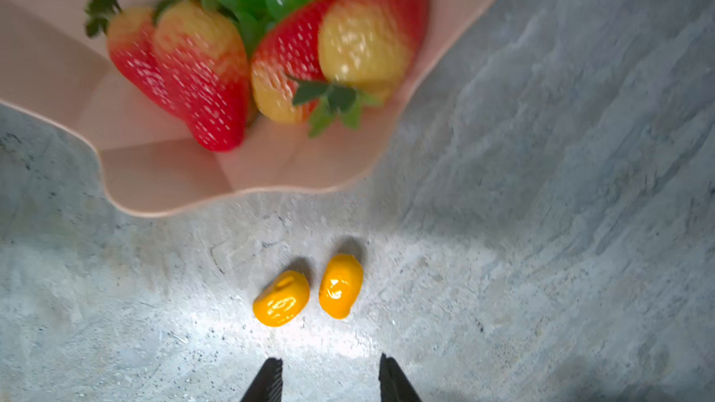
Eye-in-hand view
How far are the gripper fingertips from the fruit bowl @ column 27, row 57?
19.3 centimeters.
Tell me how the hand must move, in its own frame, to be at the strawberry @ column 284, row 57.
Left: 1.7 centimeters, up: 9.0 centimeters and forward: 8.1 centimeters.
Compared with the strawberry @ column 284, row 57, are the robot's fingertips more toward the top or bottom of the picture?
Bottom.
